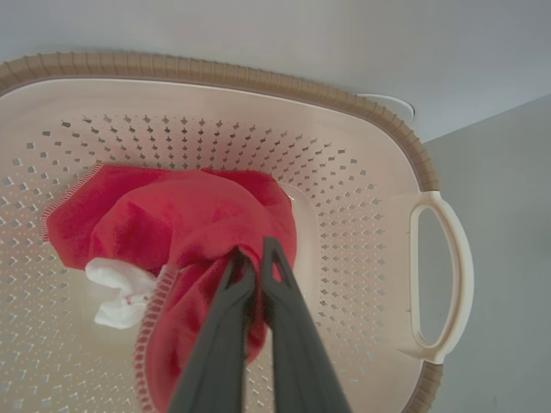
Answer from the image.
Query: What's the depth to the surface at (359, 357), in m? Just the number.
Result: 0.201
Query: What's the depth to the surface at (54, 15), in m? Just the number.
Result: 0.140
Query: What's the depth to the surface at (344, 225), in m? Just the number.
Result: 0.235
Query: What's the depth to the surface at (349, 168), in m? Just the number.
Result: 0.218
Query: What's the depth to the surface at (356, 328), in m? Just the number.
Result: 0.211
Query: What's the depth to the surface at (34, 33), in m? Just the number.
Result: 0.150
